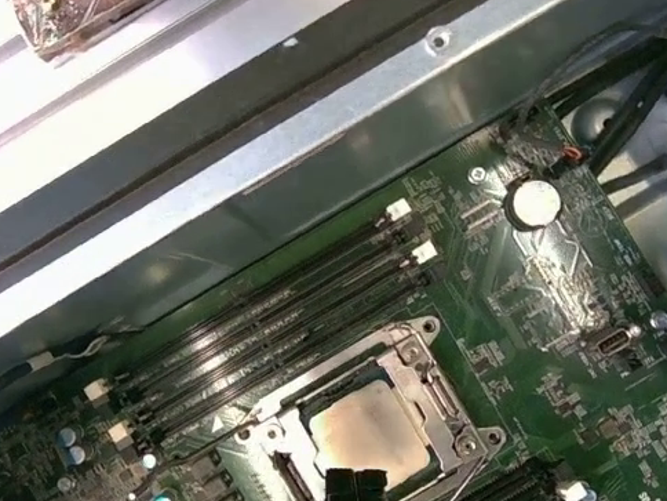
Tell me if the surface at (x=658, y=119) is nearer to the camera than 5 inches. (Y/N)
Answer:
N
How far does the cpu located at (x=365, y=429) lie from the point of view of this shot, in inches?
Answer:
roughly 9.0 inches
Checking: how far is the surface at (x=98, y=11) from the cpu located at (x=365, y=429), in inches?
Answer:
roughly 9.2 inches
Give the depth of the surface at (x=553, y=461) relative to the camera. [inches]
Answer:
roughly 9.0 inches
